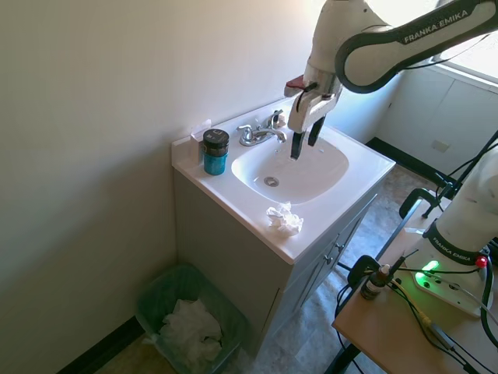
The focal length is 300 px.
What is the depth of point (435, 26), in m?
0.460
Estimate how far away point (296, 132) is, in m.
0.728
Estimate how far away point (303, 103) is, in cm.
64.5
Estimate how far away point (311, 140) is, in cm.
83.2
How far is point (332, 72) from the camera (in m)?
0.636
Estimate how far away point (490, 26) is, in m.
0.441
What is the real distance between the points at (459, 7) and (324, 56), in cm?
23.5
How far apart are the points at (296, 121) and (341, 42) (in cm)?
17.5
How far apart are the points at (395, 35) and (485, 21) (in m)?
0.116
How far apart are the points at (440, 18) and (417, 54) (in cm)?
5.4
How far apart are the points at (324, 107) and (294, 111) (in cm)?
11.4
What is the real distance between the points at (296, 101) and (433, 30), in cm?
26.7
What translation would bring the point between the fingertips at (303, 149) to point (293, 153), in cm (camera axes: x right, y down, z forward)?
-3.2, 1.6, -3.4
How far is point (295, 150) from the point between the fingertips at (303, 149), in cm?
5.5
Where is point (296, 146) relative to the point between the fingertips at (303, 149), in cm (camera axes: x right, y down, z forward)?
-2.8, 0.0, -5.8
